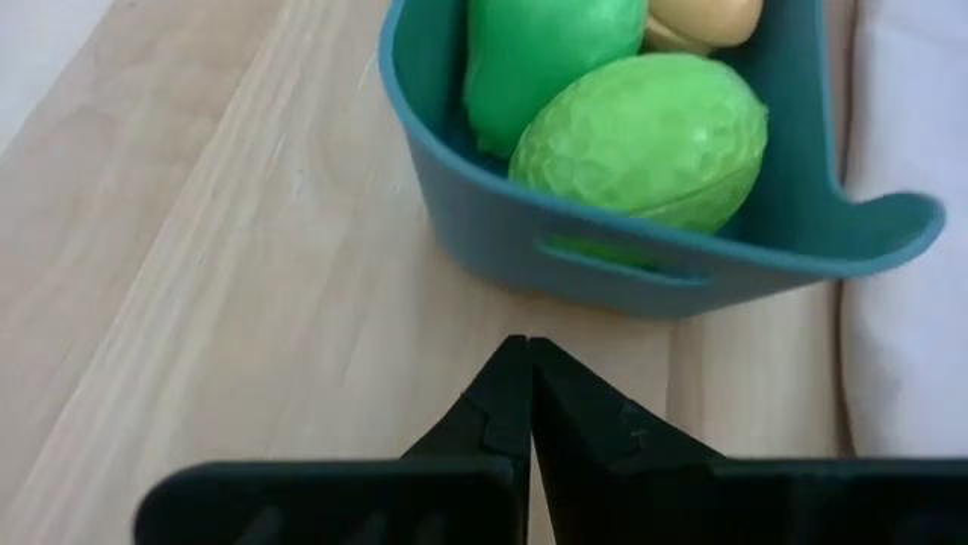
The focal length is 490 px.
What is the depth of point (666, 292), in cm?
10.4
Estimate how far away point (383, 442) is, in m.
0.117
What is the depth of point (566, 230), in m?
0.085
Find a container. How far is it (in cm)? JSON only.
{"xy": [802, 236], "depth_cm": 10.9}
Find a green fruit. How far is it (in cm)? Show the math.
Location: (643, 144)
Edge pixels: (546, 107), (761, 160)
Span in pixels = √((761 − 546)² + (160 − 107)²) = 221 px
Actual span ≈ 4.9 cm
Depth = focal length × actual span / span in pixels = 490 × 4.9 / 221 = 10.9 cm
